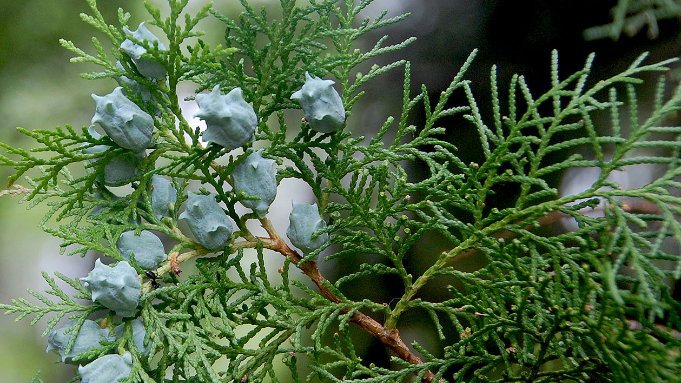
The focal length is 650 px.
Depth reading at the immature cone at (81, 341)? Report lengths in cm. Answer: About 15.4 cm
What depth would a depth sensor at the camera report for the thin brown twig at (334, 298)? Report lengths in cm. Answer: About 18.4 cm
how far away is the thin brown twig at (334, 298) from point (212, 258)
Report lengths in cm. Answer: About 3.6 cm
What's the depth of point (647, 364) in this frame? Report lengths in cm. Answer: About 12.8 cm
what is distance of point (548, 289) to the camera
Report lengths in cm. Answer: About 15.3 cm
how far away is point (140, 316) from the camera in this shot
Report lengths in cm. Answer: About 16.3 cm
